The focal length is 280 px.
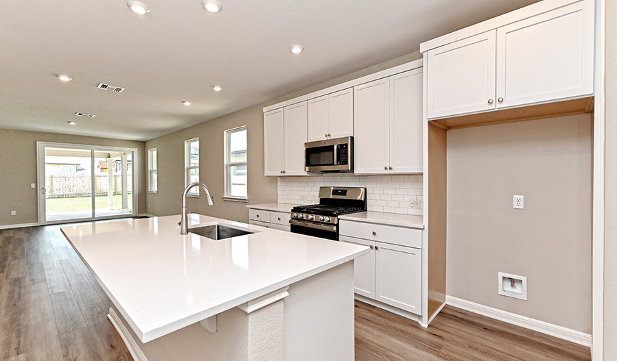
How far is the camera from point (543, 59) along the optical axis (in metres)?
1.78

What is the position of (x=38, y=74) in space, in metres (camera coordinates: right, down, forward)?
(-3.26, -1.28, 3.37)

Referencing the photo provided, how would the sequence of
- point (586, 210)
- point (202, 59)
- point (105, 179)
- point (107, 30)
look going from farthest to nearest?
point (105, 179), point (202, 59), point (107, 30), point (586, 210)

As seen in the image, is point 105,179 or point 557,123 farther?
point 105,179

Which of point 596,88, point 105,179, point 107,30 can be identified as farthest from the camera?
point 105,179

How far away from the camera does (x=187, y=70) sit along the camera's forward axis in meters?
3.32

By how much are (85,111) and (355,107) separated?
5.17 metres

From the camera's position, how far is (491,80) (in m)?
1.98

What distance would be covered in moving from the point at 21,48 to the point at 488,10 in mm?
4217

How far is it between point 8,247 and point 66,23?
4.89m

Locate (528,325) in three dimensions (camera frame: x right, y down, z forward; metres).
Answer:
(1.76, 1.16, 2.24)

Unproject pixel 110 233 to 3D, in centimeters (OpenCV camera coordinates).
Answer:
(-142, 38, 200)

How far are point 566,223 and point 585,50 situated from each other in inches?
47.7

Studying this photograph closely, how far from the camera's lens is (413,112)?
2531mm

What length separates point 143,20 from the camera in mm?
2275

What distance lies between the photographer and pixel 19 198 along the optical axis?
7.04 metres

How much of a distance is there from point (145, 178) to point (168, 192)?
219 centimetres

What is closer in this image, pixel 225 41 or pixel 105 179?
pixel 225 41

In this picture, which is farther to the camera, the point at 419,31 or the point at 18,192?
the point at 18,192

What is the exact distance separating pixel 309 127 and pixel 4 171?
8.17m

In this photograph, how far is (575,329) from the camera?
2.05 m

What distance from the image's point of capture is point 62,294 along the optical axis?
2922mm

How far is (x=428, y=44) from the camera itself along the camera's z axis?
7.39 feet
